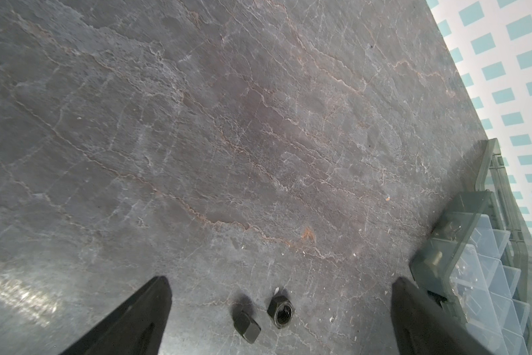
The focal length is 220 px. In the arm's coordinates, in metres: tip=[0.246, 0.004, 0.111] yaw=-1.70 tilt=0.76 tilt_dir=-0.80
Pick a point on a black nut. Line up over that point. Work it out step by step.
Black nut: pixel (281, 309)
Going straight down, the gripper lands at: (210, 242)
Offset right in the picture ≈ 0.066 m
Offset up in the picture ≈ -0.062 m
Picture right, in the arm's axes = (cos(yaw), sin(yaw)) = (cos(-1.70), sin(-1.70)) = (-0.129, -0.992)
Picture up, in the arm's axes = (-sin(yaw), cos(yaw)) = (0.992, -0.129)
Move = offset right × picture right + offset up × picture up = 0.066 × (-0.129, -0.992) + (-0.062) × (0.992, -0.129) = (-0.070, -0.057) m
Target = tip + move = (0.246, 0.004) + (-0.070, -0.057) = (0.176, -0.053) m
Distance to move = √((-0.070)² + (-0.057)²) = 0.090 m
Lined up before the move (within 0.02 m)? 0.090 ≥ 0.02, so no
